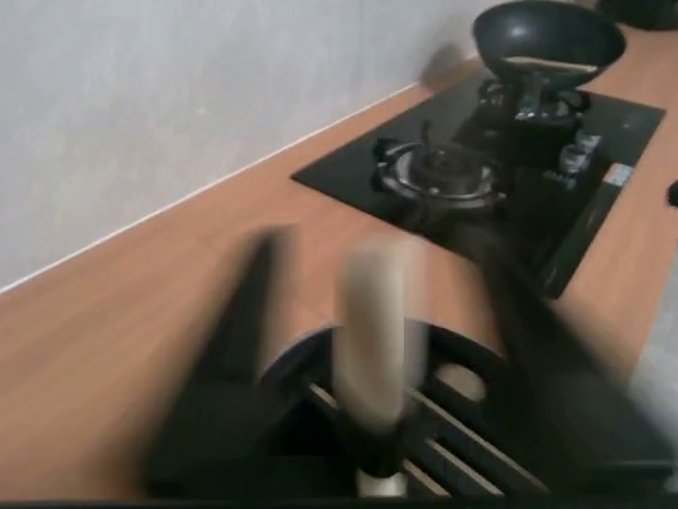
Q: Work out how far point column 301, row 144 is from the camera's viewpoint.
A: 0.839 m
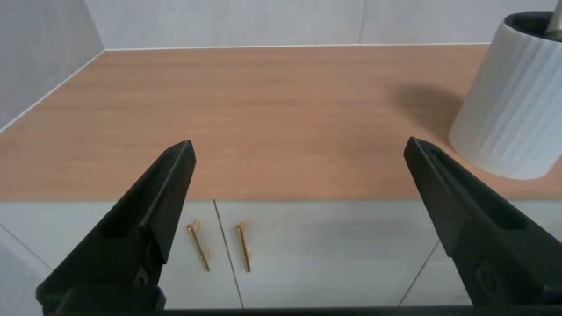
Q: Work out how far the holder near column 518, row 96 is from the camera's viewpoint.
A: 0.373 m
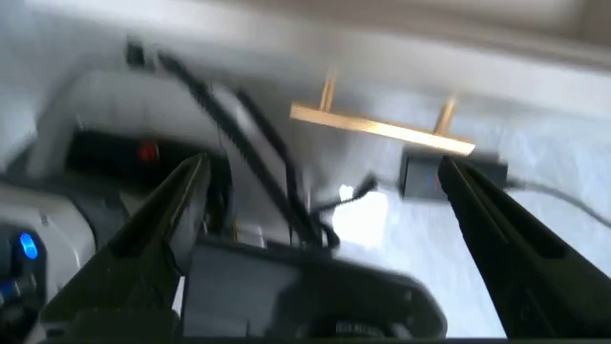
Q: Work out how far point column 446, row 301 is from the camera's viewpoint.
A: 0.788 m
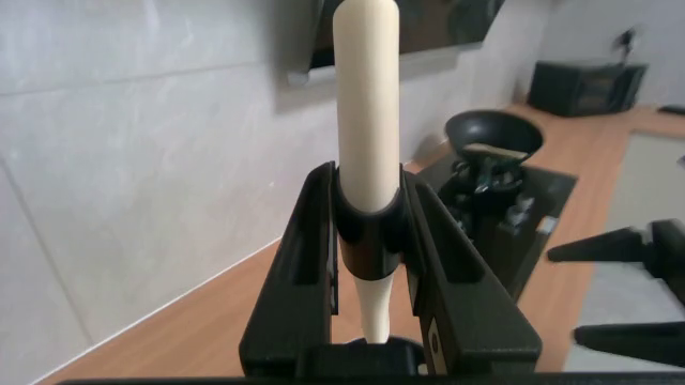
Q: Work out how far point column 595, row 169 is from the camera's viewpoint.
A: 1.115 m
